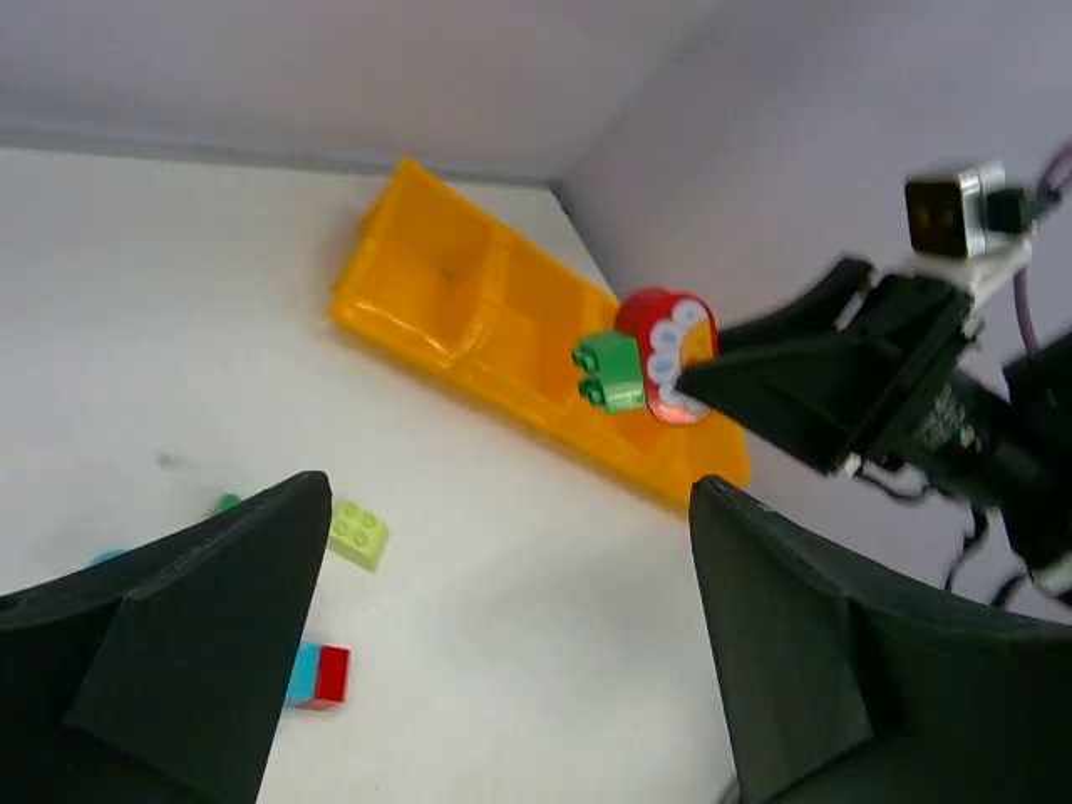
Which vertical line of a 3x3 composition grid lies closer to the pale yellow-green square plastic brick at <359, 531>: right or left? left
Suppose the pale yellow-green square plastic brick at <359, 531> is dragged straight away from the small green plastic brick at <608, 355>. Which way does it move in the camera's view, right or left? left
